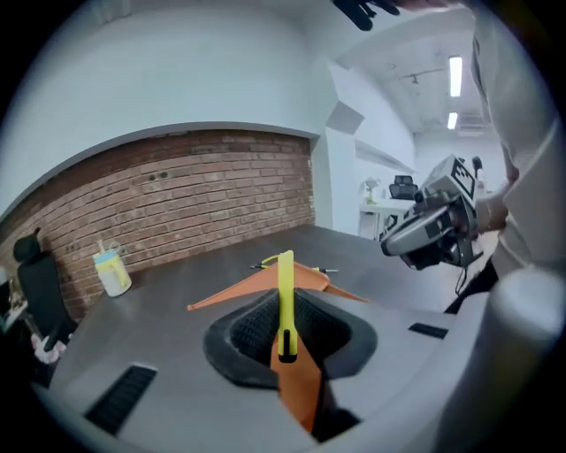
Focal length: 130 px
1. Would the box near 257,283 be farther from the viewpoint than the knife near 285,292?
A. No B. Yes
B
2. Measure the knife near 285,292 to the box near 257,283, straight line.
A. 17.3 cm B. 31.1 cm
A
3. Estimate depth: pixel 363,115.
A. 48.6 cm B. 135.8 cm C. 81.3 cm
C
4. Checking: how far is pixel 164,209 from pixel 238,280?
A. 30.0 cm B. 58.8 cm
B
